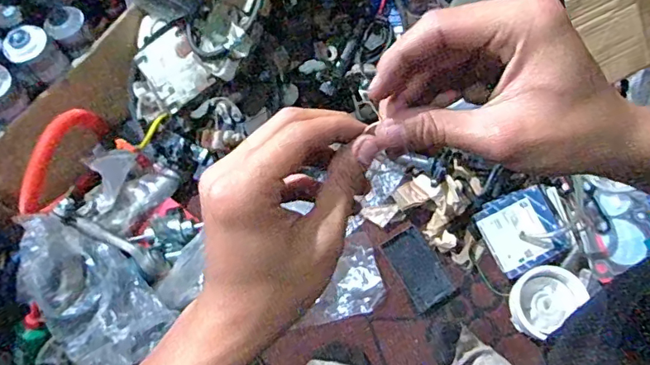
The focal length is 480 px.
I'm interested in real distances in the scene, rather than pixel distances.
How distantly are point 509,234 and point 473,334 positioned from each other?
0.16 m

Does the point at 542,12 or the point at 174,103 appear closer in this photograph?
the point at 542,12

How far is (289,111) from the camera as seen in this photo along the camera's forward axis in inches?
9.72

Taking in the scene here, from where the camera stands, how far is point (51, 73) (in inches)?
29.87

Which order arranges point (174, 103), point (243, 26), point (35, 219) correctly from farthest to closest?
point (174, 103) > point (243, 26) > point (35, 219)

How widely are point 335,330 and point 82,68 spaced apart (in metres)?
0.57

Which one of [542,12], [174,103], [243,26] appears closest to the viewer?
[542,12]

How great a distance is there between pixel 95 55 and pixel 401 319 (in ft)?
2.10

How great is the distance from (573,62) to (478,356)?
0.55 m

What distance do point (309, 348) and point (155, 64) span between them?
0.50 m

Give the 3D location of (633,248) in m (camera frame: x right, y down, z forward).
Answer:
(0.457, 0.099, 0.702)

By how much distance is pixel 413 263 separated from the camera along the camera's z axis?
2.489 feet

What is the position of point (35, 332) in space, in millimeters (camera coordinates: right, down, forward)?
(-392, 203, 672)

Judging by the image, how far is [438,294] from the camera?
74.4 centimetres

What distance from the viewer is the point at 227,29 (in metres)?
0.70

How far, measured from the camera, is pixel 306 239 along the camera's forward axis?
0.23 m

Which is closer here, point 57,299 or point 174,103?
point 57,299

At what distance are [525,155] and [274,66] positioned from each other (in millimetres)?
626

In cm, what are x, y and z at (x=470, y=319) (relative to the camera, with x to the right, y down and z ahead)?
(22.1, 20.8, 72.7)

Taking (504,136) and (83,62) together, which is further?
(83,62)

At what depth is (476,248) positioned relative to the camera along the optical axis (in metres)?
0.75

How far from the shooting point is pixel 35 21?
0.73m

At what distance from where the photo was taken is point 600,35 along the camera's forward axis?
62.3cm
